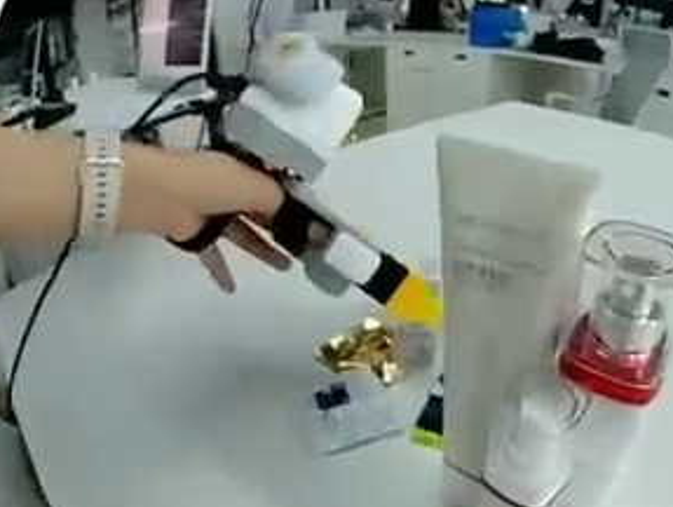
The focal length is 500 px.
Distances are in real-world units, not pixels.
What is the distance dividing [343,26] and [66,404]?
147.53 inches

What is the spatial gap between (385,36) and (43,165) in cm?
366.1

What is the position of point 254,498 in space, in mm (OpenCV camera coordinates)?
(-51, 136, 255)

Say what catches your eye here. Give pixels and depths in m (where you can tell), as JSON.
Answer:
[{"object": "tall white squeeze tube", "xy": [507, 329], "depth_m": 0.171}, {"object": "small white bottle", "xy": [514, 494], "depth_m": 0.148}, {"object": "red-collared clear pump bottle", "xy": [624, 353]}]

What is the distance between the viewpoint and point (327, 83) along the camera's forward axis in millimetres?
272

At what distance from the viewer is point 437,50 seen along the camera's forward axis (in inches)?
105.12

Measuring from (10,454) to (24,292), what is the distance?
279 millimetres

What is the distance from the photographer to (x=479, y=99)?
101.02 inches

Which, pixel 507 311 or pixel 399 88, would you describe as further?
pixel 399 88

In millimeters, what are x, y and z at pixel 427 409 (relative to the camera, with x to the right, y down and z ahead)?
(57, 98, 299)

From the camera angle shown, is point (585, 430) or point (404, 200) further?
point (404, 200)

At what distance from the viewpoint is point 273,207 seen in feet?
0.931

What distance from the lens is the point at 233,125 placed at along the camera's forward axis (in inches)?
10.78

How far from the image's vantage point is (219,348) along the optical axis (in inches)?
15.18

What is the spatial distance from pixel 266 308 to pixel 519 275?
11.72 inches

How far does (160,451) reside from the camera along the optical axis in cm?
29.3

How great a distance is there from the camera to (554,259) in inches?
5.99

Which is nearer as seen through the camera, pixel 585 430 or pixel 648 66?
pixel 585 430
